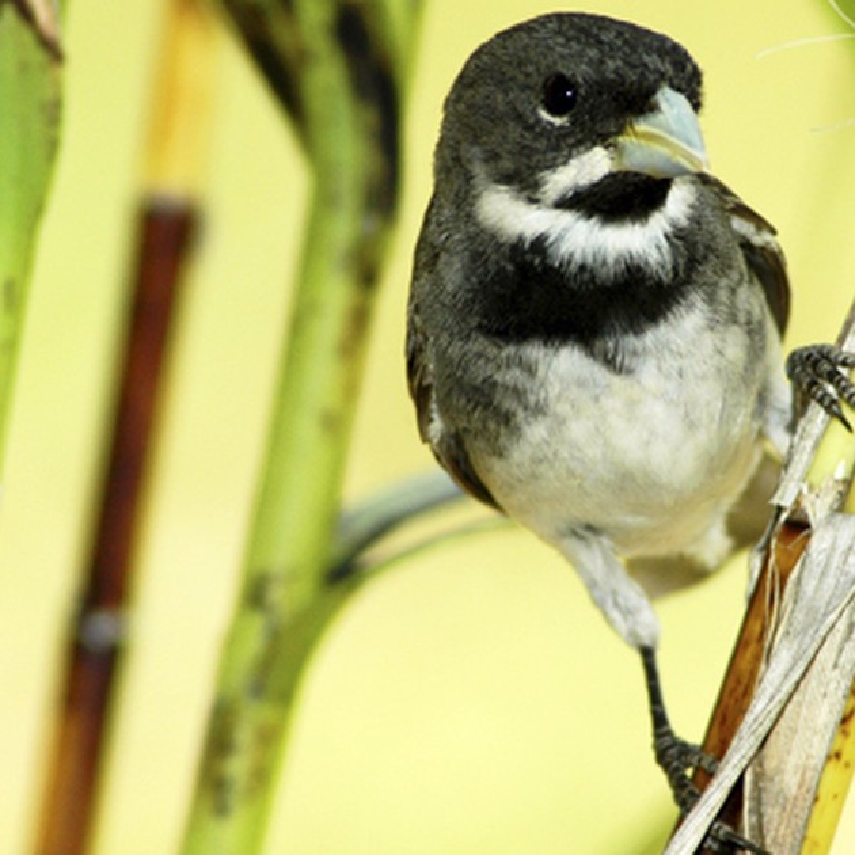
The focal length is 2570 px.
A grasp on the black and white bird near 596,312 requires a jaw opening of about forty-six millimetres.
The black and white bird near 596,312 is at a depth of three hundred two millimetres.
